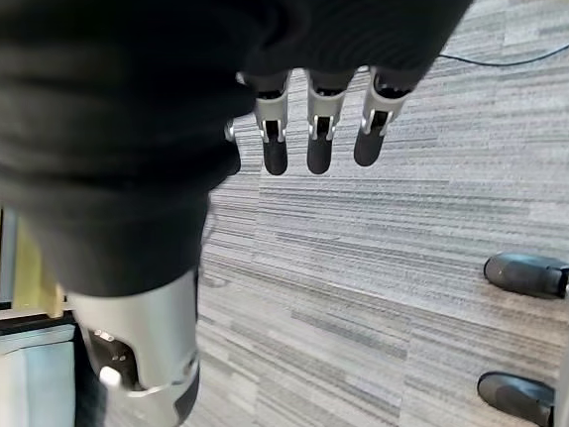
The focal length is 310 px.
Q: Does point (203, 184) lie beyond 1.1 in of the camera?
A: yes
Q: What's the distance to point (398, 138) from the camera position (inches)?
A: roughly 25.6 in
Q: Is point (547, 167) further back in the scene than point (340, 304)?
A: no
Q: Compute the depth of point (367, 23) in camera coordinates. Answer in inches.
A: roughly 2.5 in
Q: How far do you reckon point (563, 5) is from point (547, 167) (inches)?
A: roughly 10.0 in
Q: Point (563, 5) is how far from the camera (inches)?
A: roughly 20.6 in
